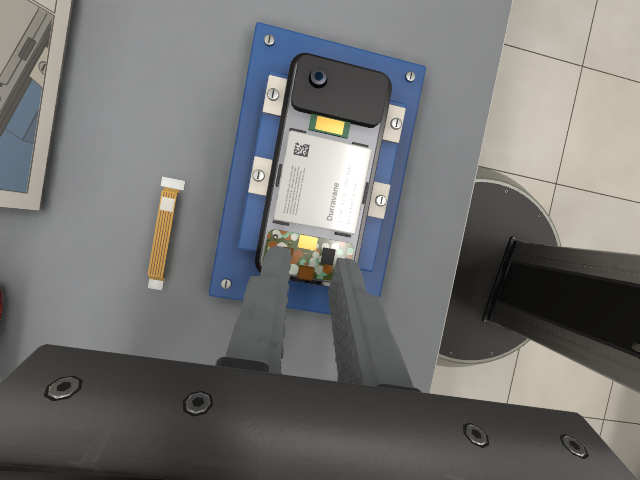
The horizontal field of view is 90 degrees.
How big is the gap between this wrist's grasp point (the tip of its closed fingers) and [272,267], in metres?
0.029

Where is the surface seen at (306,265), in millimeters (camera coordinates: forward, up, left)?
(179, -14, 8)

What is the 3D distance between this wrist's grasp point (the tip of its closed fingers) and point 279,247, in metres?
0.020

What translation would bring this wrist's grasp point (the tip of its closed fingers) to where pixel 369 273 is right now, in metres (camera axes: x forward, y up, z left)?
(0.059, -0.007, -0.037)

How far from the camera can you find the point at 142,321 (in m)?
0.205

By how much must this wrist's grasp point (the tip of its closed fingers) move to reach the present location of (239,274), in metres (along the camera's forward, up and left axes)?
(0.049, -0.007, 0.046)

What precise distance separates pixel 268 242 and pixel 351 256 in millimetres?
47

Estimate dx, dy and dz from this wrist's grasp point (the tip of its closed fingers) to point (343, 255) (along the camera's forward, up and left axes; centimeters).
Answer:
(2.9, 0.6, -1.8)

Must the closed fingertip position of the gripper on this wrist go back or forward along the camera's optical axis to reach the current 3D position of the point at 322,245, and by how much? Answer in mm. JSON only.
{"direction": "forward", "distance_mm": 27}

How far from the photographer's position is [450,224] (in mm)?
225

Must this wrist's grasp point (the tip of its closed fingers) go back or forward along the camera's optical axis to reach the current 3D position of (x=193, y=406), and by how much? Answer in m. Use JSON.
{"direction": "back", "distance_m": 0.099}

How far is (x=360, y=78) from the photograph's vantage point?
0.562ft

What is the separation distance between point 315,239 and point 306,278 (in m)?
0.022

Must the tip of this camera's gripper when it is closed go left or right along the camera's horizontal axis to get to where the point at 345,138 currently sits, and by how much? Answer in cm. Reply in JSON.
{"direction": "right", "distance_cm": 1.9}

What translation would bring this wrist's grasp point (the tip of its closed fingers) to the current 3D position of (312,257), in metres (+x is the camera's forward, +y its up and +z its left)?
(0.027, 0.005, 0.000)

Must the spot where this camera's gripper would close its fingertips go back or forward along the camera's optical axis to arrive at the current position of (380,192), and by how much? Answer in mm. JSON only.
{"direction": "forward", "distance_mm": 32}

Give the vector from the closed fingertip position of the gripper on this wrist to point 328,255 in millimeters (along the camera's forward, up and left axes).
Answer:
(27, 6, -9)

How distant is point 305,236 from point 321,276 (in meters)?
0.024

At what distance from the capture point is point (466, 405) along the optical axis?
2.59 inches

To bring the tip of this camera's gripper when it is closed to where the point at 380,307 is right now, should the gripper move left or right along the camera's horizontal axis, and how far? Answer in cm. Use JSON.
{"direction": "right", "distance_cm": 2.7}
